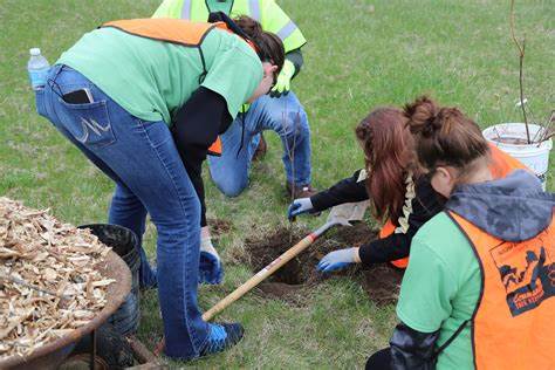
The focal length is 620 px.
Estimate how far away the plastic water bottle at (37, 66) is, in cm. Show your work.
Edges: (31, 48), (42, 87)
Real size ≈ 18.7 cm
Size in pixels = sqrt((42 - 31)^2 + (87 - 48)^2) = 41 px
Distance from the camera = focal length * real size / size in pixels = 620 * 18.7 / 41 = 282.8 cm
